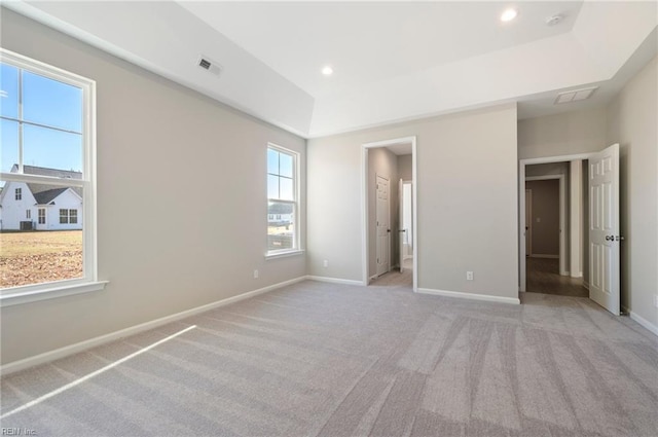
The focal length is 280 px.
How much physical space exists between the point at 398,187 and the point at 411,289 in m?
2.95

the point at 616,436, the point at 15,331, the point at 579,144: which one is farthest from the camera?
the point at 579,144

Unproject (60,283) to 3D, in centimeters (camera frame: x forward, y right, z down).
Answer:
(238, -229, 55)

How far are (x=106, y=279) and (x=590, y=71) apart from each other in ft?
18.1

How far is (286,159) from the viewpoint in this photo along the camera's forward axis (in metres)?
5.08

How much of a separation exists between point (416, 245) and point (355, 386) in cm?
285

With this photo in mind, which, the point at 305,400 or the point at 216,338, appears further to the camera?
the point at 216,338

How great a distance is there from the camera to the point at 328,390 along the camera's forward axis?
1892 millimetres

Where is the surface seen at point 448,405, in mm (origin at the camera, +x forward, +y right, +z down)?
(1724, 739, 1154)

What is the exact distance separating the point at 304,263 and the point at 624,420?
171 inches

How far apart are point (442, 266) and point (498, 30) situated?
3.00 m

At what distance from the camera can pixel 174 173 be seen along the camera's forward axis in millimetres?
3164

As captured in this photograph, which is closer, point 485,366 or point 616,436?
point 616,436

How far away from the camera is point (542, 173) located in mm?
6121

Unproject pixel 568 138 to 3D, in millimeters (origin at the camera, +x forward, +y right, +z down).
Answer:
(4234, 3622, -1215)

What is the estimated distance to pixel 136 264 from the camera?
2.82m

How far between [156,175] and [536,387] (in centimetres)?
379

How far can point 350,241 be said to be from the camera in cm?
501

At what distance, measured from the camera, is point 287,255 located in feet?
16.0

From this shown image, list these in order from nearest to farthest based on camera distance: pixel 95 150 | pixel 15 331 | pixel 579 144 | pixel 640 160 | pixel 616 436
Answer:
pixel 616 436, pixel 15 331, pixel 95 150, pixel 640 160, pixel 579 144

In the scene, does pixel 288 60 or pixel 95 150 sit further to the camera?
pixel 288 60

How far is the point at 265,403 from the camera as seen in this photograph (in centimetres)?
176

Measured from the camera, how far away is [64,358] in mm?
2324
